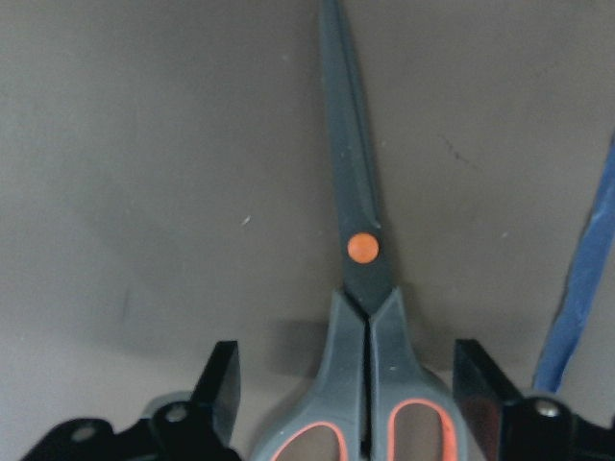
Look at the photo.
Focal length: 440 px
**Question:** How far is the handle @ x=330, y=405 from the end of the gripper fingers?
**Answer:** 0.8 centimetres

